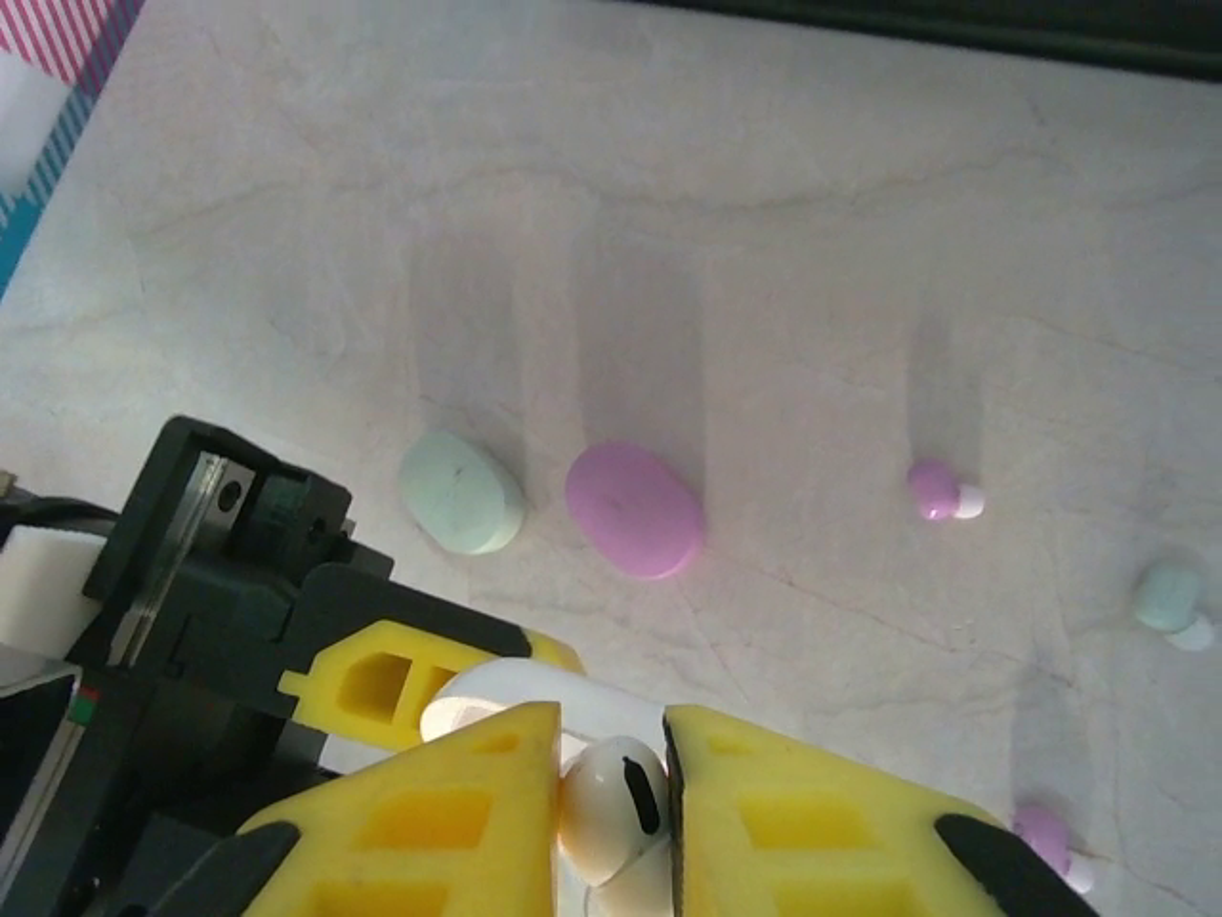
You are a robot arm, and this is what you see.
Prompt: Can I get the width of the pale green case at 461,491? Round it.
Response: Something like 6 cm.

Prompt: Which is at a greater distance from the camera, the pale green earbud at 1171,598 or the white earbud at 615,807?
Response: Looks like the pale green earbud.

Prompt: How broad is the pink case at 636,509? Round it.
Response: Best guess: 4 cm.

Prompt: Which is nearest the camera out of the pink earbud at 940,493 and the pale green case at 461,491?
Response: The pink earbud, by the look of it.

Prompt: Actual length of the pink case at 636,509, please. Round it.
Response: Around 6 cm long.

